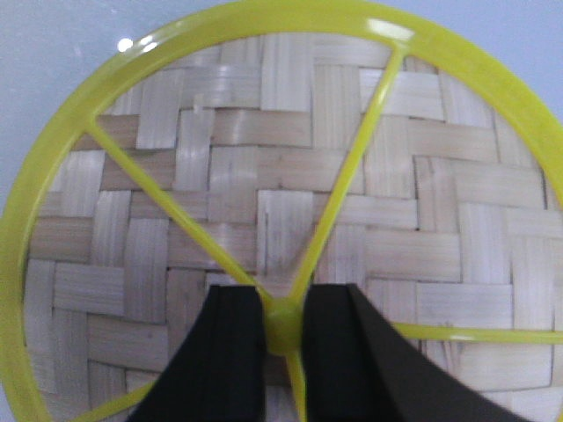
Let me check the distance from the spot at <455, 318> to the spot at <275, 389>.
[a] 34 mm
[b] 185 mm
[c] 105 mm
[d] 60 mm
d
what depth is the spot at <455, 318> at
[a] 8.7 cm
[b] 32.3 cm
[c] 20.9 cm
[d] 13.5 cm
d
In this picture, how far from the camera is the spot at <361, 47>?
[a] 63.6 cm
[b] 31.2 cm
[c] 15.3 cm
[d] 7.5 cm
c
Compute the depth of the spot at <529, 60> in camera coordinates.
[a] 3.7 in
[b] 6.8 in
b
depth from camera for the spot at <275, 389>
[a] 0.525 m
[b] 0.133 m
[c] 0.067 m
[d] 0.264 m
b
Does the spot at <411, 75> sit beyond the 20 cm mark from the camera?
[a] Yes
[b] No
b
